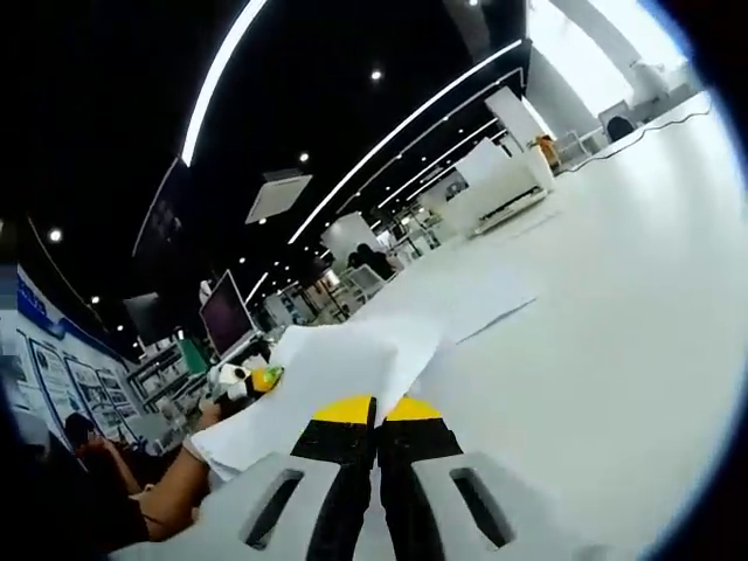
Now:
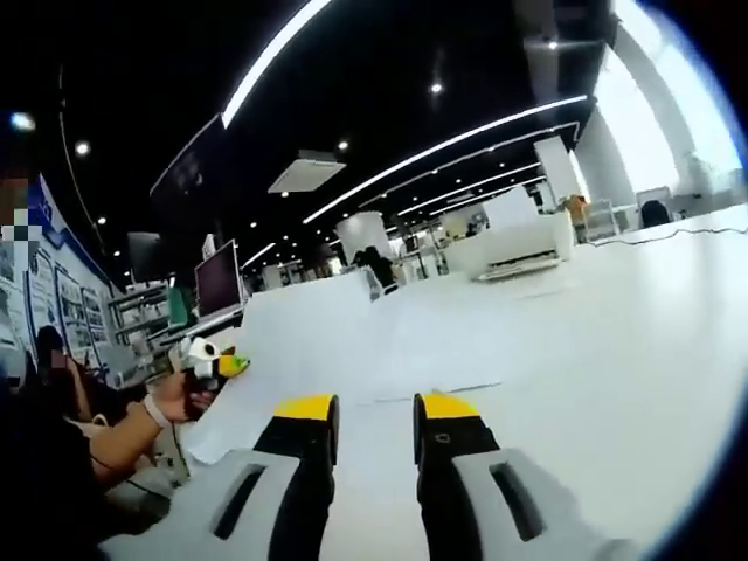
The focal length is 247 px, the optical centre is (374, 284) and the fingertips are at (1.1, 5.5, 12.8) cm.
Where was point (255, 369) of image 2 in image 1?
[285, 375]
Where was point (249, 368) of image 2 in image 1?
[283, 376]
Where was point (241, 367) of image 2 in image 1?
[276, 377]
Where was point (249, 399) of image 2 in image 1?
[287, 407]
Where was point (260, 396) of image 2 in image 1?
[297, 404]
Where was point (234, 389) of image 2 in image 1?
[271, 401]
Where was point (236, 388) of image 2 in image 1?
[274, 399]
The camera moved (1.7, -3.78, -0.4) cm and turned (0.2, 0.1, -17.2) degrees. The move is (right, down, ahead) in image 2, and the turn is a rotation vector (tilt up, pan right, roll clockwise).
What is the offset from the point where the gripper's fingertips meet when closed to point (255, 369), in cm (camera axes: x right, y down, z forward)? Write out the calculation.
Match in image 1: (285, 375)
Lens distortion: too large to triangulate
Depth by eye ≈ 28.3 cm
Right of the camera ≈ -15.7 cm
Down from the camera ≈ 11.2 cm
From the fingertips = (right, down, depth) − fingertips = (-15.7, 11.2, 28.3) − (1.1, 5.5, 12.8) = (-16.8, 5.7, 15.5) cm
Between the fingers? no
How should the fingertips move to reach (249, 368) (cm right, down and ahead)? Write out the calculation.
Match in image 1: (283, 376)
Lens distortion: too large to triangulate
Depth by eye ≈ 28.8 cm
Right of the camera ≈ -16.9 cm
Down from the camera ≈ 11.3 cm
From the fingertips = (right, down, depth) − fingertips = (-16.9, 11.3, 28.8) − (1.1, 5.5, 12.8) = (-18.0, 5.8, 16.0) cm
Between the fingers? no
